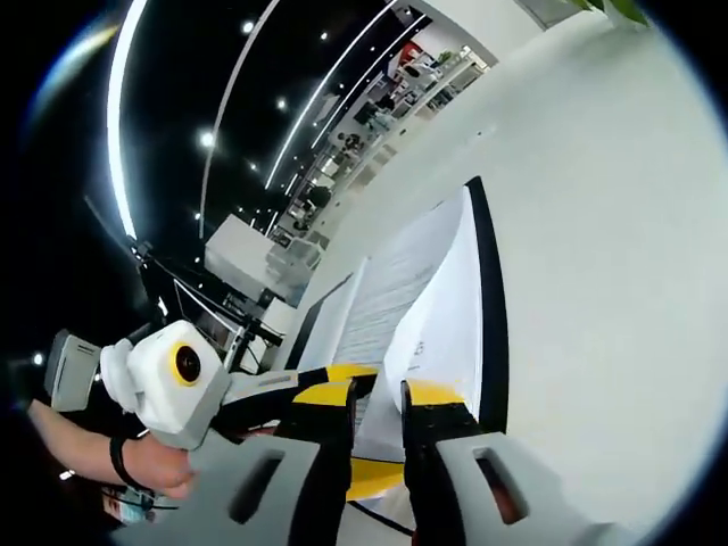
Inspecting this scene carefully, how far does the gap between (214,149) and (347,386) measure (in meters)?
3.81

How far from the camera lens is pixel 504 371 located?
4.19 inches

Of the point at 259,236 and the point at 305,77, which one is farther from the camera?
the point at 259,236

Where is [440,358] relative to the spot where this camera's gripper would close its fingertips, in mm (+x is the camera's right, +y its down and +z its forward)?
(38, -12, 13)

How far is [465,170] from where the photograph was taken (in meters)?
0.28

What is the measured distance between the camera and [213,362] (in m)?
0.13

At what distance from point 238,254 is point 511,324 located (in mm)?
4812

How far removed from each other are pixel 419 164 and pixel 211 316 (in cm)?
68.2

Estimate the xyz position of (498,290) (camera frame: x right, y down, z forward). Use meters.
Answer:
(0.081, 0.008, 0.140)

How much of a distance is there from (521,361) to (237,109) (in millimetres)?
4218

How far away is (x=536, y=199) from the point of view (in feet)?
0.48

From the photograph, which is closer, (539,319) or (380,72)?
(539,319)

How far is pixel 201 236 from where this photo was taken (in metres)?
3.81

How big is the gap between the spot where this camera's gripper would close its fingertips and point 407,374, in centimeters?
3.5

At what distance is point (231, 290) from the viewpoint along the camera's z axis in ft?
14.50

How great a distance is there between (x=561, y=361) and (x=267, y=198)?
560.7 cm

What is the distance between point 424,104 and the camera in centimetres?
177.9

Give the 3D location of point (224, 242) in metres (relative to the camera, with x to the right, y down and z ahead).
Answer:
(-2.930, -0.700, 4.070)

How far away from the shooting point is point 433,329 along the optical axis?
0.16m

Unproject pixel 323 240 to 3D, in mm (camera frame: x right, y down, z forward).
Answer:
(-688, -525, 3274)

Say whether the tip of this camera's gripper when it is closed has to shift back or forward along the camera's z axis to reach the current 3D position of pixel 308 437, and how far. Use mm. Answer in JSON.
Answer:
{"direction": "back", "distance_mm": 66}

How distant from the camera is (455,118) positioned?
1.578 ft

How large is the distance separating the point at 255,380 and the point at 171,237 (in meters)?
4.44

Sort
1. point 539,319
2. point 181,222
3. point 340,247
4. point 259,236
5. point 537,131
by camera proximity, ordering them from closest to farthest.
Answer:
point 539,319
point 537,131
point 340,247
point 181,222
point 259,236

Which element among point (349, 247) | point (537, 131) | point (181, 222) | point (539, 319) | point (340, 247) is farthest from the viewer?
point (181, 222)

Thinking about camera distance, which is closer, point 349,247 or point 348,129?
point 349,247

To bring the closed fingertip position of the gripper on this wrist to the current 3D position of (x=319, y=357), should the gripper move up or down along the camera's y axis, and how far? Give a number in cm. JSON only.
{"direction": "down", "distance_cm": 5.1}
